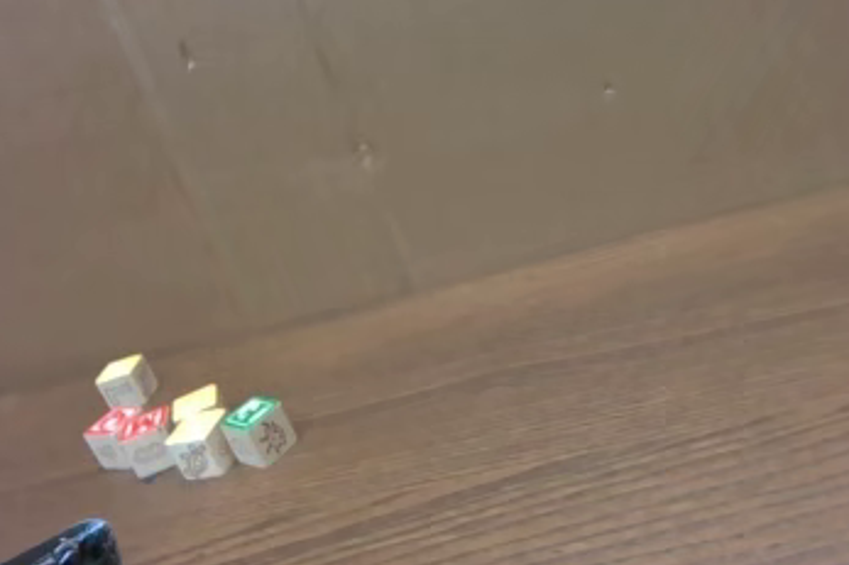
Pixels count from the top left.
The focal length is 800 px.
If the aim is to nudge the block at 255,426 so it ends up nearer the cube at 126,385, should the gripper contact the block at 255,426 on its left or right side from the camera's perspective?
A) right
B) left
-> A
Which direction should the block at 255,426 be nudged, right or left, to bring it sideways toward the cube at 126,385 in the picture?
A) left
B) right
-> A
